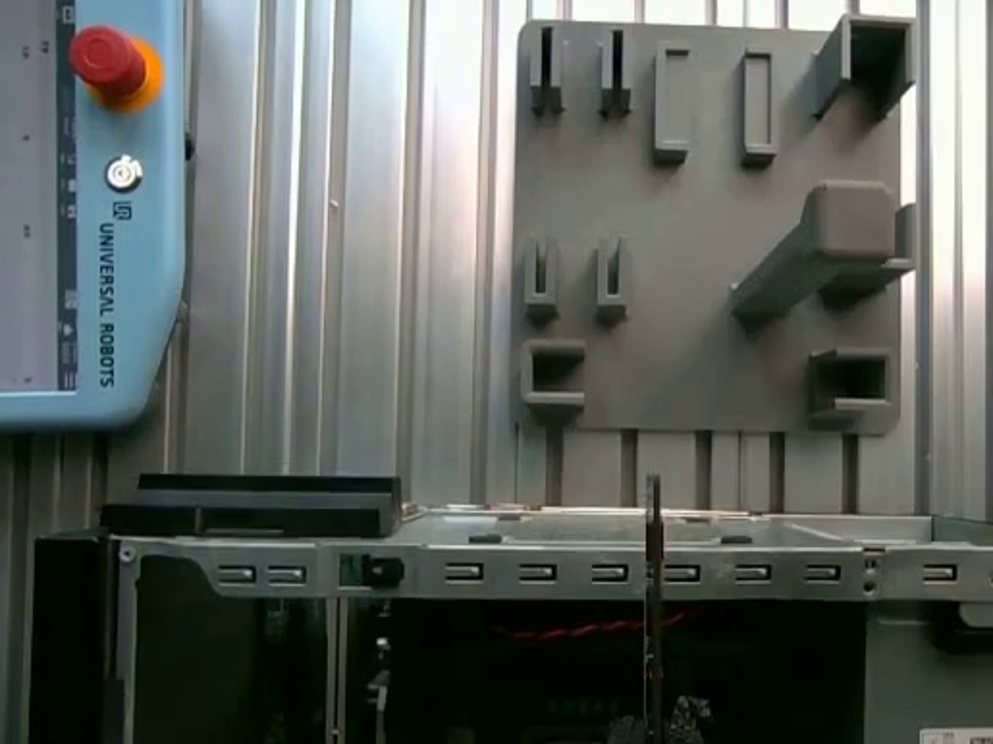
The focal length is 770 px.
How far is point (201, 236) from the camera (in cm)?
40.0
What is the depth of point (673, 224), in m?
0.404
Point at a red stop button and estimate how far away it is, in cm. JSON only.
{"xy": [103, 56], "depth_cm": 34.8}
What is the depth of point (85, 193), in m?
0.365
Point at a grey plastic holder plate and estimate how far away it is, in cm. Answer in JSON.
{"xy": [670, 164], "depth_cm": 40.5}
